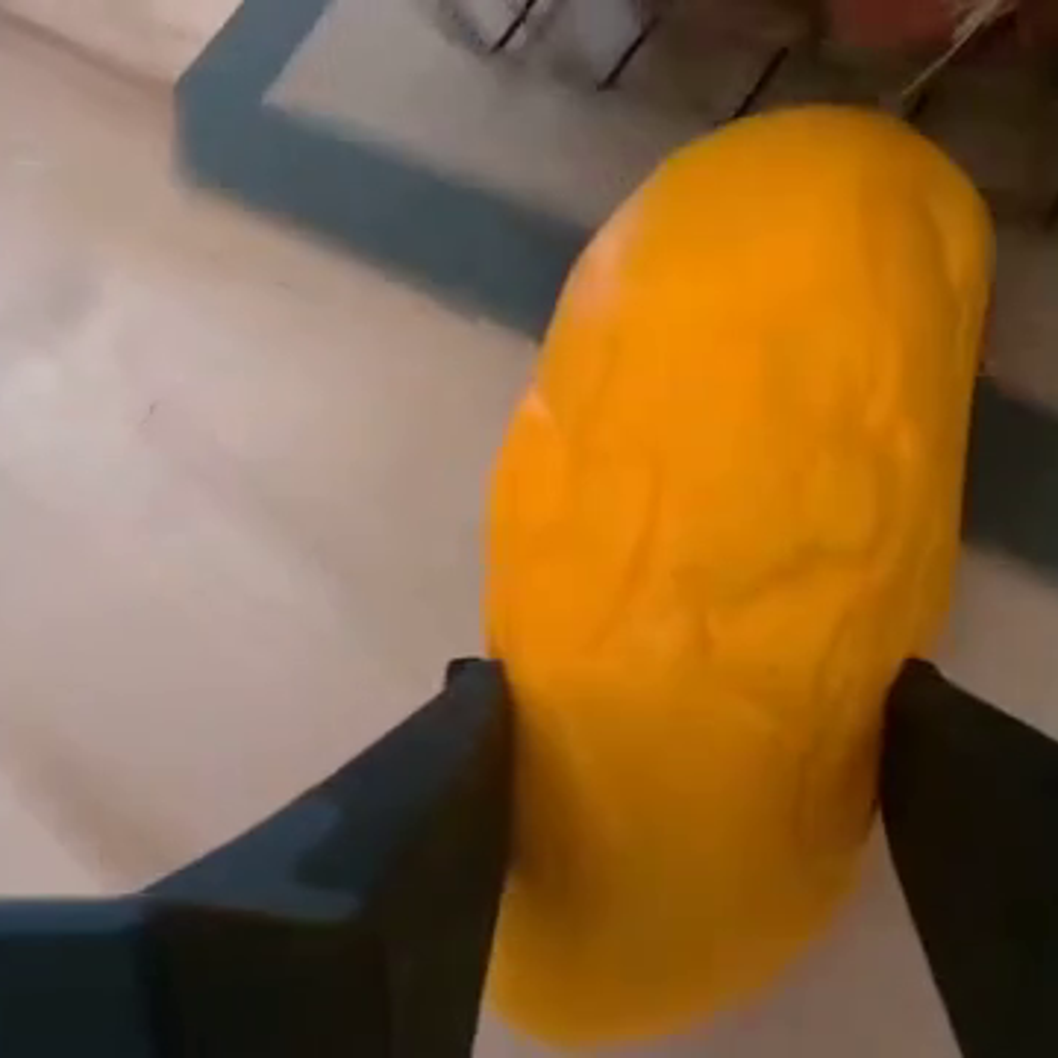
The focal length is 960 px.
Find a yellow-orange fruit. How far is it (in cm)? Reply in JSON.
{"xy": [730, 530], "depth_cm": 9.5}
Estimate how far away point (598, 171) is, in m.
0.18
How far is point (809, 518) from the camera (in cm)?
9.6
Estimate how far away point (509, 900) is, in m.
0.10
